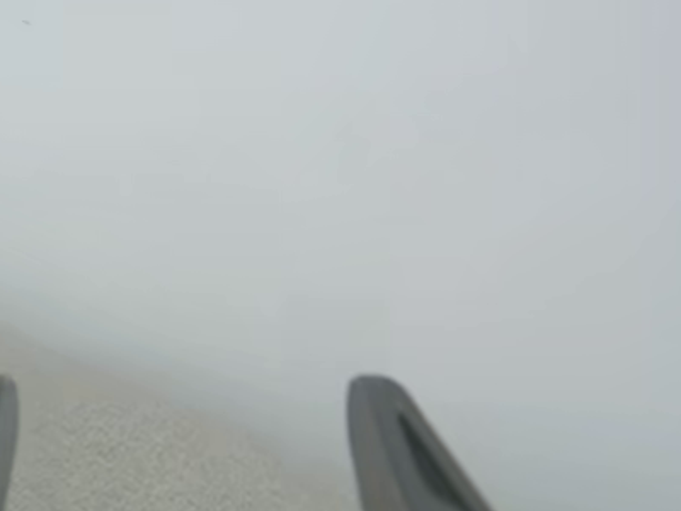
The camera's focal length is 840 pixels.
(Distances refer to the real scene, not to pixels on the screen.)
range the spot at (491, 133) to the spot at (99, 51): 27.4 cm
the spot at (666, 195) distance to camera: 49.7 cm
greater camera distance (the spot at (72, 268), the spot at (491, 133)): The spot at (72, 268)
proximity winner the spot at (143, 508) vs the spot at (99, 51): The spot at (143, 508)
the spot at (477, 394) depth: 56.3 cm
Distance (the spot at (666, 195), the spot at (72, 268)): 41.8 cm
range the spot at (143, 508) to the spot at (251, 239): 26.2 cm
